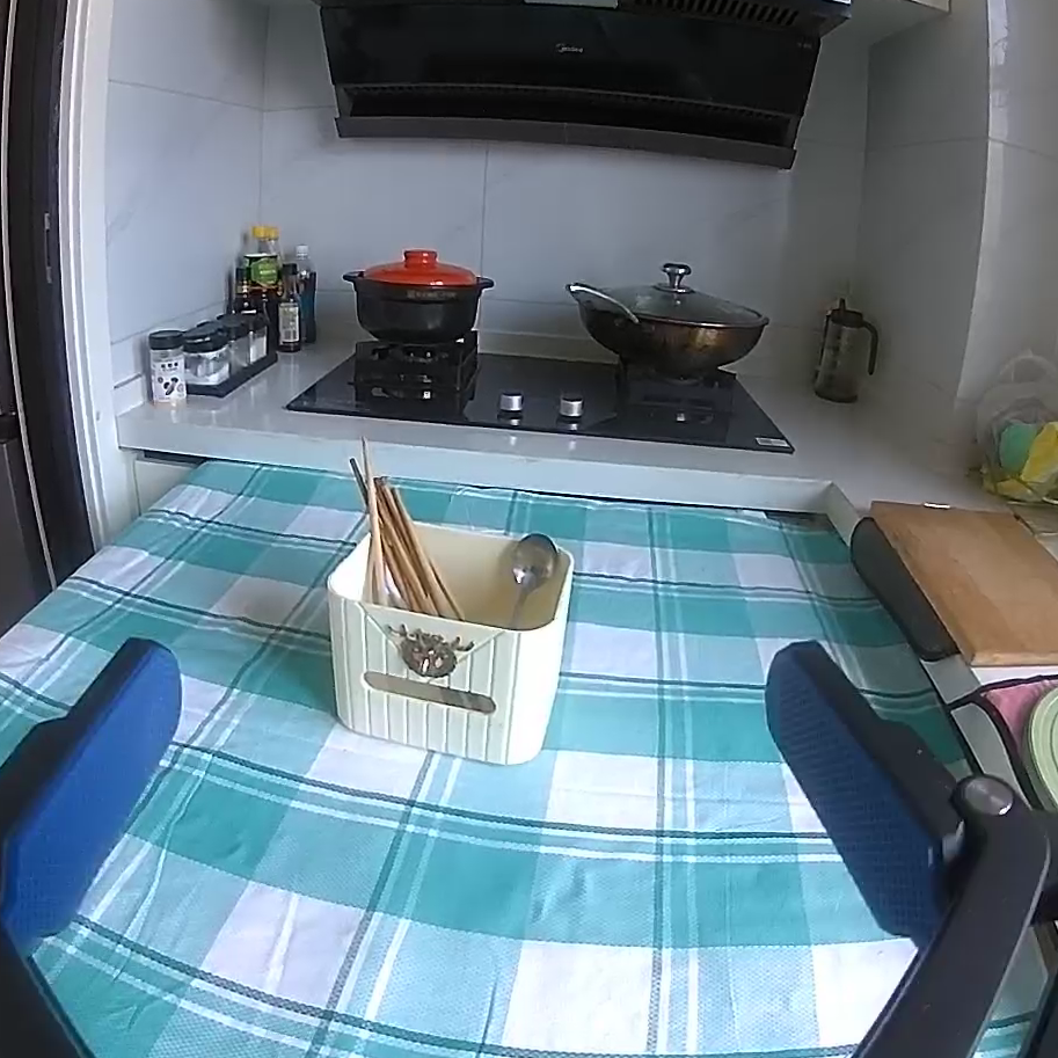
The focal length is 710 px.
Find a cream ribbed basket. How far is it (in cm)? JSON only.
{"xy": [486, 710], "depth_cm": 47.0}
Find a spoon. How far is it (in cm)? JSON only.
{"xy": [531, 559], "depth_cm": 55.3}
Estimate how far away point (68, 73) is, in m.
0.766
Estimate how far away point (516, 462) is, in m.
0.926
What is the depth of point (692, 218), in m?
1.339
